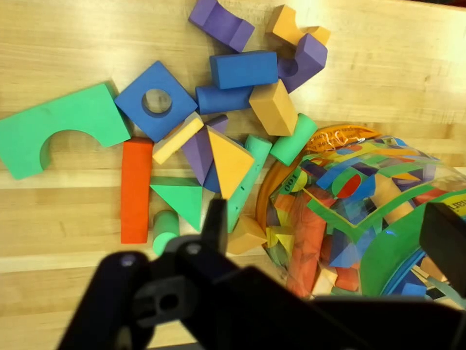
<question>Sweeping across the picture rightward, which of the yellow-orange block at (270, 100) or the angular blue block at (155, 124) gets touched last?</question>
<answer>the yellow-orange block</answer>
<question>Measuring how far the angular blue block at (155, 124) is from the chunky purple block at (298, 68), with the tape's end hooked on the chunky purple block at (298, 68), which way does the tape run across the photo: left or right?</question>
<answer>left</answer>
